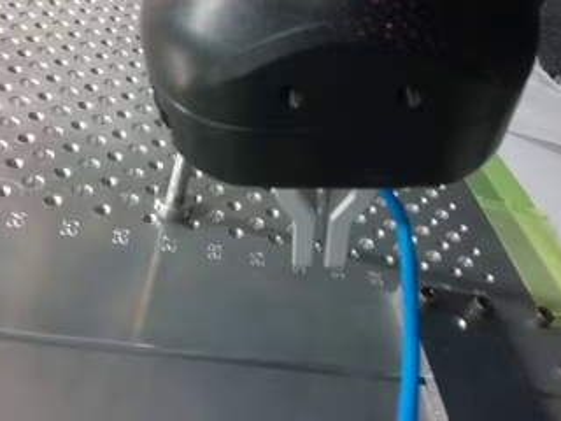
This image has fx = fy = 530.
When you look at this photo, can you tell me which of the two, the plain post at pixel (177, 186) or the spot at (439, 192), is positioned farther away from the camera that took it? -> the spot at (439, 192)
